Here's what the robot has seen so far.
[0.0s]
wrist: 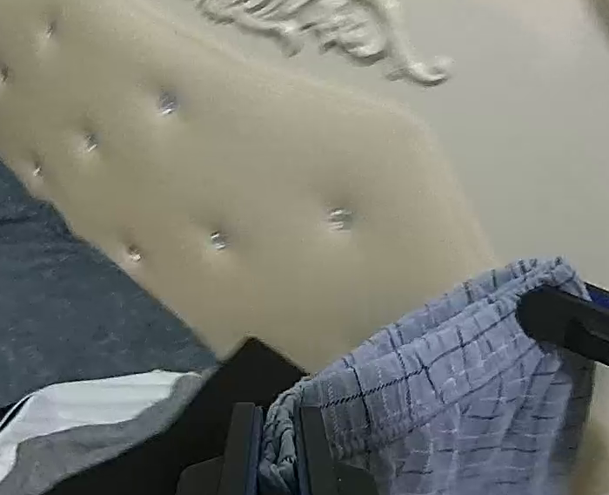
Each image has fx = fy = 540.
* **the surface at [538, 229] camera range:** 0.36 m
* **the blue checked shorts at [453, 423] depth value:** 0.17 m
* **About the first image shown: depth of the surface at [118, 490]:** 0.24 m
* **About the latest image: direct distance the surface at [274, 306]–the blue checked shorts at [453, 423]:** 0.35 m
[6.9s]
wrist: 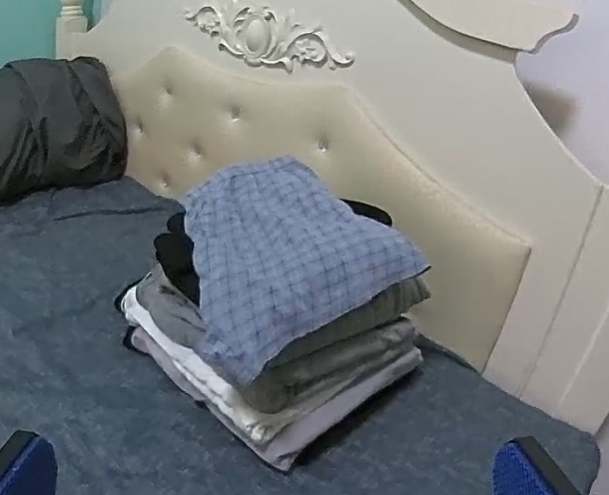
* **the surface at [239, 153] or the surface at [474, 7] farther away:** the surface at [239, 153]
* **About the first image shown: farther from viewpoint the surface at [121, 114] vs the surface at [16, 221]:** the surface at [16, 221]
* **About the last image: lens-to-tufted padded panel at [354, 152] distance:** 0.80 m
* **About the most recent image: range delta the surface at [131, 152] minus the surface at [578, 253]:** 0.53 m
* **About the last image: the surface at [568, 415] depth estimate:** 0.67 m
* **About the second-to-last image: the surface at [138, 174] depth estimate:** 0.53 m
